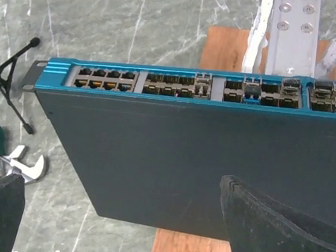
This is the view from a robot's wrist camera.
Prompt: Less than 0.13 m from the camera: is that where the white bracket seen at column 293, row 27 is? (yes/no)
Response: No

Prompt: Let me know whether the network switch seen at column 262, row 154 is farther from the camera than 0.2 m. (yes/no)
Response: Yes

Prompt: the point at column 96, row 42 or the point at column 247, row 58 nearer to camera
Response: point at column 247, row 58

Prompt: How far away does the point at column 79, row 150 sit from the point where this was shot, in m? Leave out the unit.
Response: 0.367

